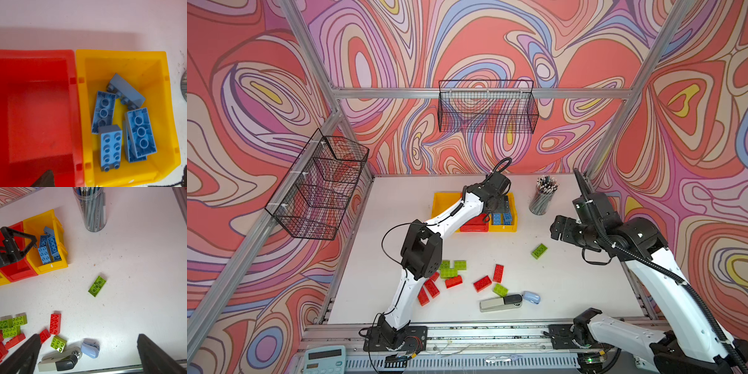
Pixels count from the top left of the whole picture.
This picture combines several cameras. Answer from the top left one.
am i left of the yellow plastic bin at x=167, y=117
Yes
Can you tell me the distance from the gripper's fingers to the red plastic bin at x=11, y=54, in centimeters?
14.8 cm
how far do I still have to push forward to be even with the yellow plastic bin at x=167, y=117
Answer in centimeters.
7.8 cm
In the end effector frame, what up/down move lines me up with the yellow plastic bin at x=167, y=117, in centimeters?
Up: 0.3 cm
